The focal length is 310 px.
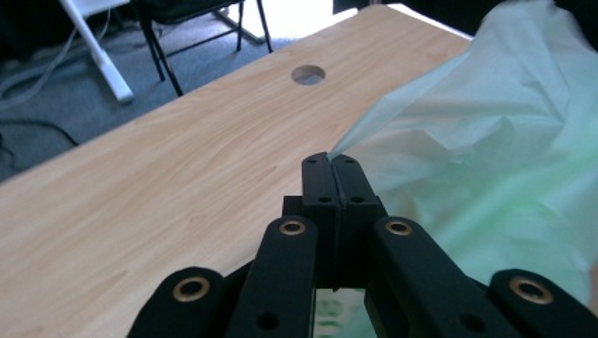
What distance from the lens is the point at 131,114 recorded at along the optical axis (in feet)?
4.45

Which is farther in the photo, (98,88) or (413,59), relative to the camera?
(98,88)

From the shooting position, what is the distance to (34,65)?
5.245 feet

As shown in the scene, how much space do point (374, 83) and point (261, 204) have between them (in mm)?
241

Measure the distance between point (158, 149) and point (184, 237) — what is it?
130mm

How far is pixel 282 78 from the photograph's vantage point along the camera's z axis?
44.8 centimetres

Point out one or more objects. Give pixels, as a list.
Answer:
- green film [339, 147]

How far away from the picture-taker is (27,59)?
162.5 centimetres

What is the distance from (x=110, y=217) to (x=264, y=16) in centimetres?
111.7

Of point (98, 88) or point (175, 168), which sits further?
point (98, 88)

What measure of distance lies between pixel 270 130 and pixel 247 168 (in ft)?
0.21

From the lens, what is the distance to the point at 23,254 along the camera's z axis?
0.29 m

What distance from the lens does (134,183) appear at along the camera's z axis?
13.41 inches

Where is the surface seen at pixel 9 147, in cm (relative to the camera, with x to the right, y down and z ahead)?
(-120.5, -9.2, 126.4)

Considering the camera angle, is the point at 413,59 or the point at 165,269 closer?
the point at 165,269

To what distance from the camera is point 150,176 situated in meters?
0.35

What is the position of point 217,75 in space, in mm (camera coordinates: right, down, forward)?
(-395, -458, 1487)

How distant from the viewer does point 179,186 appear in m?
0.34
